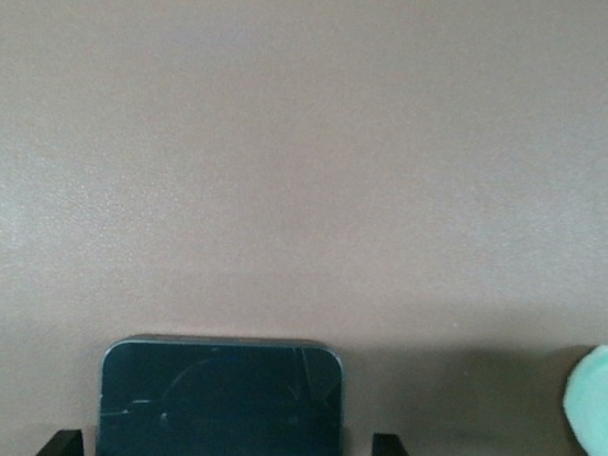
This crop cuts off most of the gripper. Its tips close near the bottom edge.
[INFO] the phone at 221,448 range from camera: 14.8 centimeters
